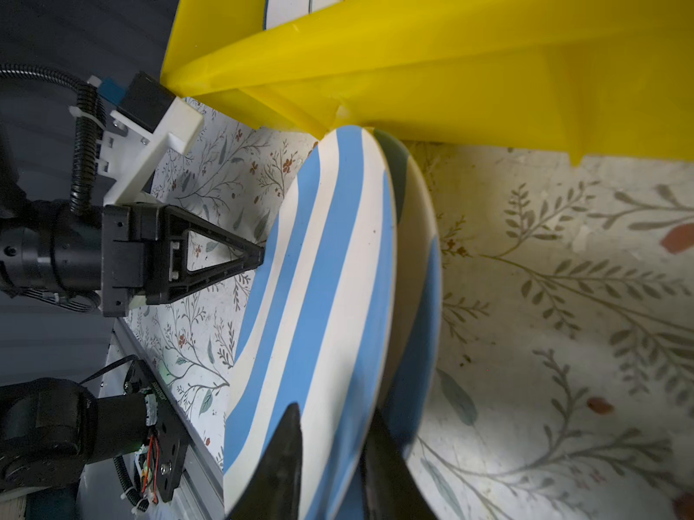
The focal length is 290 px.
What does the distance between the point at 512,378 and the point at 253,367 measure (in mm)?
136

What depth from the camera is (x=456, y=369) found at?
5.63 inches

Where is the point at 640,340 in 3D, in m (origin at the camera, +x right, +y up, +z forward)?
(0.101, -0.026, 0.107)

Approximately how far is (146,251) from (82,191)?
0.178 feet

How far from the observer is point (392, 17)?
0.070m

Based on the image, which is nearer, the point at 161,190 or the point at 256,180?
the point at 256,180

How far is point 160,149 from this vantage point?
0.616 ft

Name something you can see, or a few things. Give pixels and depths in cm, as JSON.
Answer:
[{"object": "plate", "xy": [322, 293], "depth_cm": 13.1}]

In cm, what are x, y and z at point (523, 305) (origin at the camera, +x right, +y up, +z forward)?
(7.5, -1.8, 12.9)

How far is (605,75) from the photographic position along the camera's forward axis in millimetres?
74

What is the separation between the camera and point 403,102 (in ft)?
0.412

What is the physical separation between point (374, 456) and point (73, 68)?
709 mm

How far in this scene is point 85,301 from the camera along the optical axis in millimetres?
222

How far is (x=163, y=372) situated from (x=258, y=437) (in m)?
0.300

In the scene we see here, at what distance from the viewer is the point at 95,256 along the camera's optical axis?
18.1 cm

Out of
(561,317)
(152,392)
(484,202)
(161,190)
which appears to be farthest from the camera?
(161,190)

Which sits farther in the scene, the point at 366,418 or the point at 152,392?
the point at 152,392

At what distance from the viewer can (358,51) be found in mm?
84
